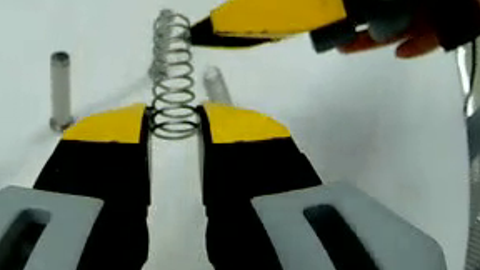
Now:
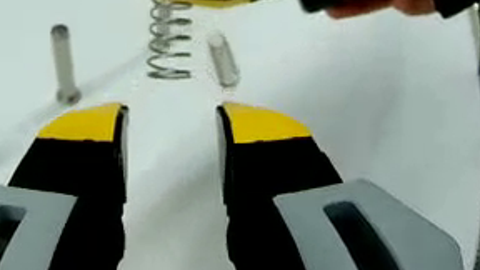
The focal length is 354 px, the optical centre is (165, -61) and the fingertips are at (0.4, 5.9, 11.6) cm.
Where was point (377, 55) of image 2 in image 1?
[368, 88]
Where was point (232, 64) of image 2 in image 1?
[225, 94]
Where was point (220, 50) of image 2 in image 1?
[214, 82]
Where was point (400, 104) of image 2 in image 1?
[388, 133]
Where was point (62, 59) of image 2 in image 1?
[60, 86]
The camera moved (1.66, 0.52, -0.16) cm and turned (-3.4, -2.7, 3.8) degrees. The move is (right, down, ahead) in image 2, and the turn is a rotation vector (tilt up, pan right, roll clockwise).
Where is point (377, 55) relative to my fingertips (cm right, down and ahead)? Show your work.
In image 1: (368, 88)
Lens distortion: too large to triangulate
Estimated depth ≈ 26.7 cm
Right of the camera ≈ 19.2 cm
Down from the camera ≈ 10.6 cm
Offset = (right, down, depth) - fingertips = (19.2, 10.6, 26.7) - (0.4, 5.9, 11.6) = (18.8, 4.7, 15.1) cm
Would the fingertips close on that exact spot? no
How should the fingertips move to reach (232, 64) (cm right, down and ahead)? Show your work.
In image 1: (225, 94)
Lens distortion: too large to triangulate
Estimated depth ≈ 25.0 cm
Right of the camera ≈ 5.0 cm
Down from the camera ≈ 9.4 cm
Offset = (right, down, depth) - fingertips = (5.0, 9.4, 25.0) - (0.4, 5.9, 11.6) = (4.6, 3.5, 13.4) cm
Would the fingertips close on that exact spot? no
